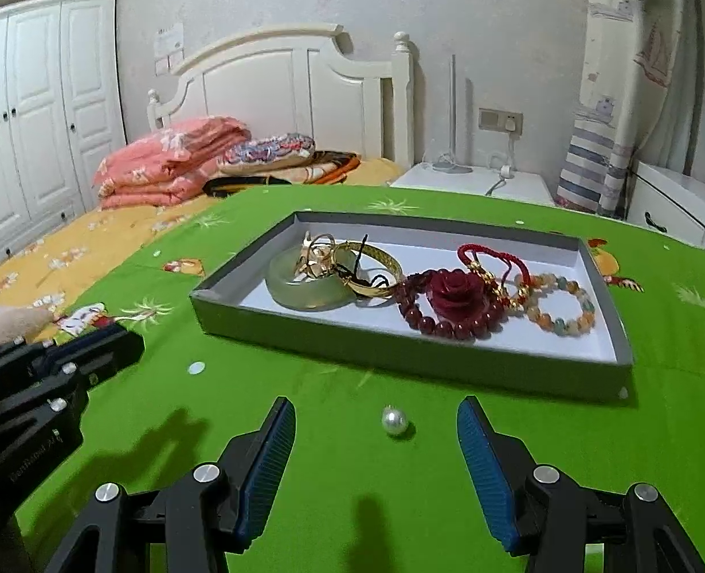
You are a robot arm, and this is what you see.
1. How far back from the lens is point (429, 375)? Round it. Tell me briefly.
It's about 0.2 m away.
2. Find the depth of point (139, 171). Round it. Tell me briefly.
It's roughly 1.3 m from the lens.
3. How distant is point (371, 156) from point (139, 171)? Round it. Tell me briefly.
The distance is about 1.0 m.
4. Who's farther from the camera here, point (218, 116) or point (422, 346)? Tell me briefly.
Farther: point (218, 116)
